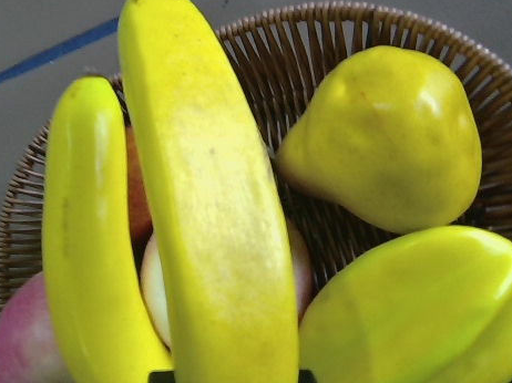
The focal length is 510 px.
hey, in this photo is the banana located at (208, 178) on the left or right side of the pear located at (384, 143)?
[1] left
[2] right
[1] left

With the pear located at (384, 143) as the destination, does the banana located at (208, 178) travel closer to the camera or farther from the camera?
[1] closer
[2] farther
[2] farther

For grasp planning: is the width of the pear located at (384, 143) more than 10 cm?
[1] No
[2] Yes
[1] No

